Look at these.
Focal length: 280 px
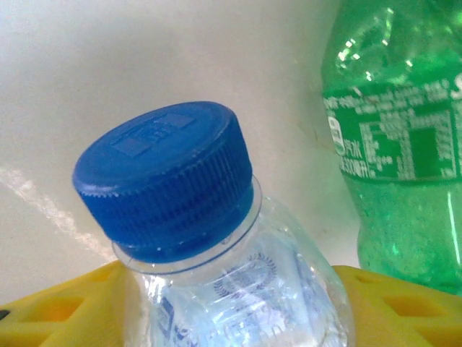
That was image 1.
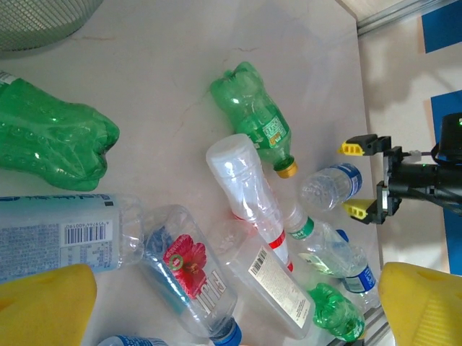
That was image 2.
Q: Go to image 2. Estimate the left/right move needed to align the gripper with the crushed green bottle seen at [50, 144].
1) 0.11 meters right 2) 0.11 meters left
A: 2) 0.11 meters left
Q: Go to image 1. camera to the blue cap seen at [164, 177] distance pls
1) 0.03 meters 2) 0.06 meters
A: 2) 0.06 meters
